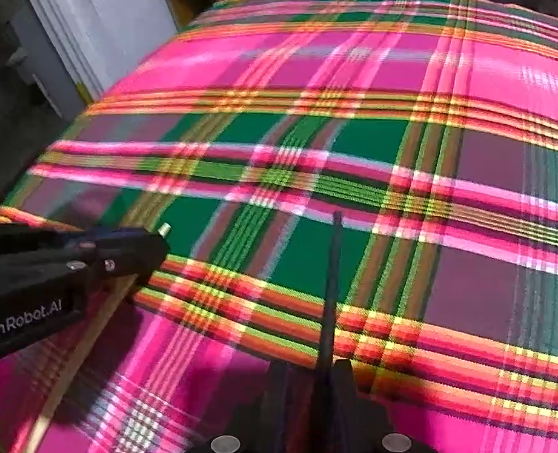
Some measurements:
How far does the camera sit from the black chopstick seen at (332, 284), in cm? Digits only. 14.5
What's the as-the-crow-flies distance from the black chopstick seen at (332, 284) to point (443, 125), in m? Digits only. 0.110
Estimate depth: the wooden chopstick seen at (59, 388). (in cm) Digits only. 14.4
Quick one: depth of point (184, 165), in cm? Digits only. 21.9
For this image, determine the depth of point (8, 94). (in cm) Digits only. 215.9
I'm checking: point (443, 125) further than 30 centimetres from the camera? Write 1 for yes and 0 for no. 0
